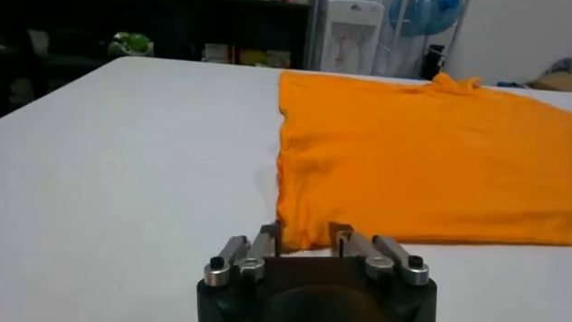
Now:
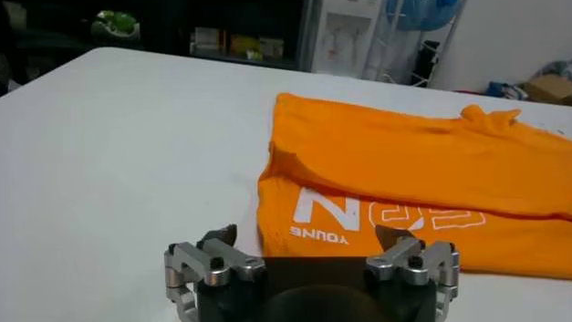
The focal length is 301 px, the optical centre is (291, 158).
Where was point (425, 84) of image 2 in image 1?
hidden
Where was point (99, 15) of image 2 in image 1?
[115, 36]
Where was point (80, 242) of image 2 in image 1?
[122, 209]
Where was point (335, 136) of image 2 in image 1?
[348, 122]
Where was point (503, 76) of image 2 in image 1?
[511, 76]
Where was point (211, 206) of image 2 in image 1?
[237, 180]
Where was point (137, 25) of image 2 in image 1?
[150, 44]
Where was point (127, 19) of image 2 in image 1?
[141, 39]
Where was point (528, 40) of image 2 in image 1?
[534, 39]
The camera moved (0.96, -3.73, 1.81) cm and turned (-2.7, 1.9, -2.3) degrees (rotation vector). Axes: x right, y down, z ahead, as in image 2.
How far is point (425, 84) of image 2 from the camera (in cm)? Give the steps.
In image 1: hidden, so can't triangulate
Estimated depth ≈ 181.5 cm
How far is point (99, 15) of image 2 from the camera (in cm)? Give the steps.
In image 1: (115, 36)
Lens distortion: small
Corrected for the turn = (115, 36) rotated by (2.7, -1.9, 2.3) degrees = (103, 9)
Disparity in y = 9 − 15 = -6 px, too small to triangulate
Estimated depth ≈ 150.7 cm
